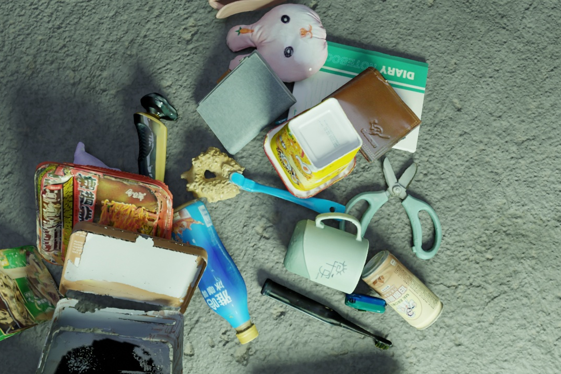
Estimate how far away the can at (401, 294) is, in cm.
70.9
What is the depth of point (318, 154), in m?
0.60
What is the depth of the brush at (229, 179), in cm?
72.3
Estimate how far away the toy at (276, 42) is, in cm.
73.2
